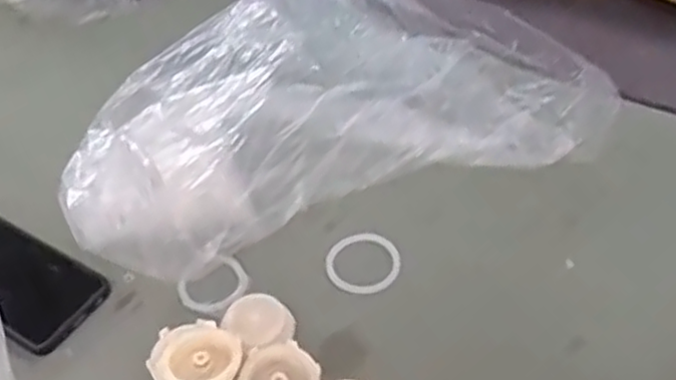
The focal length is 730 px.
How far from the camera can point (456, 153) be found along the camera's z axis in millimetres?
639

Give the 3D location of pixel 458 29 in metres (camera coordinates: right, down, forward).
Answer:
(0.126, -0.167, 0.775)

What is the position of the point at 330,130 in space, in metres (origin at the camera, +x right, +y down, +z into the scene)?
(-0.006, -0.048, 0.597)

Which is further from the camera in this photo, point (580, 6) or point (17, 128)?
point (580, 6)

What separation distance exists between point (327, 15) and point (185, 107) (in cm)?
22.2

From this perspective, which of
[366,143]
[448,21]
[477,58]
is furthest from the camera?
[448,21]

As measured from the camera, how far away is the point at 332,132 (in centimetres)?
59.9

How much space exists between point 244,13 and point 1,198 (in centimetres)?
29.1

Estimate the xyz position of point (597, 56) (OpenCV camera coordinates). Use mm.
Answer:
(304, -157, 882)

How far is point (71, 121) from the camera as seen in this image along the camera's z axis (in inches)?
29.10

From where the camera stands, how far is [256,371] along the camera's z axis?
19.59 inches

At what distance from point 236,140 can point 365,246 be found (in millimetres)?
133

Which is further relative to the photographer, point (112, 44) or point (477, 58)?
point (112, 44)

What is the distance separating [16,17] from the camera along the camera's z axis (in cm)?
85.7

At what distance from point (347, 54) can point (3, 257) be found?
1.155 ft

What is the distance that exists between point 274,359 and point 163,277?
0.12 meters

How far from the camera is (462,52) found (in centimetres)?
70.1

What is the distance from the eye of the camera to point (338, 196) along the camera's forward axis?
0.62 metres

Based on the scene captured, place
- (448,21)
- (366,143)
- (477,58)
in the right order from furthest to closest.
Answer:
1. (448,21)
2. (477,58)
3. (366,143)

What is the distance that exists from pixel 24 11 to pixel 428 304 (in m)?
0.61

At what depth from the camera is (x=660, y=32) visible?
0.80 m

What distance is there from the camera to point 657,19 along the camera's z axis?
0.80m
